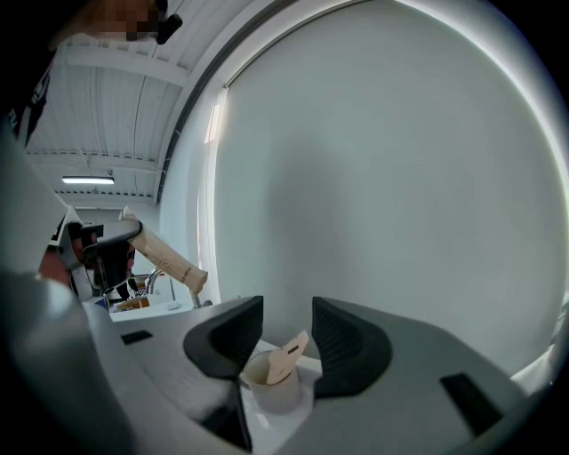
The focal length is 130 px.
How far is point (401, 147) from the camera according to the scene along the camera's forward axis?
0.750 feet

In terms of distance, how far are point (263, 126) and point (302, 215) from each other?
1.486ft

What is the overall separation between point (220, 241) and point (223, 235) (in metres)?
0.047

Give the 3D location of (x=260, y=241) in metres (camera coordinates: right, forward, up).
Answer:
(-0.096, 0.480, -0.042)

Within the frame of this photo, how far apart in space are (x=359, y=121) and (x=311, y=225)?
1.060ft

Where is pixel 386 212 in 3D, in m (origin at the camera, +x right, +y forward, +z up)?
(0.220, 0.259, 0.038)

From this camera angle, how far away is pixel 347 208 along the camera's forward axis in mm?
310

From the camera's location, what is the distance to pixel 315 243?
35.8cm

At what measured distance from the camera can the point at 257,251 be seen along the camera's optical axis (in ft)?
1.601

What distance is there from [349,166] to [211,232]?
0.699 m

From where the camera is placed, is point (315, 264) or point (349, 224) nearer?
point (349, 224)

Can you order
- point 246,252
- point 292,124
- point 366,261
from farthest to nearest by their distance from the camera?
point 246,252
point 292,124
point 366,261

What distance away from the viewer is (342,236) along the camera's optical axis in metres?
0.316

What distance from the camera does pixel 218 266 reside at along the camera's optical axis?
651mm

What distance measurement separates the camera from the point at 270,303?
0.441 meters

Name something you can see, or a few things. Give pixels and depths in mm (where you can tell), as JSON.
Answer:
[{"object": "cup", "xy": [268, 381]}, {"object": "wrapped toothbrush", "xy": [168, 259], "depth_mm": 165}]

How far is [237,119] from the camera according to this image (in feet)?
2.099

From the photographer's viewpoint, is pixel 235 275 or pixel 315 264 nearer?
pixel 315 264
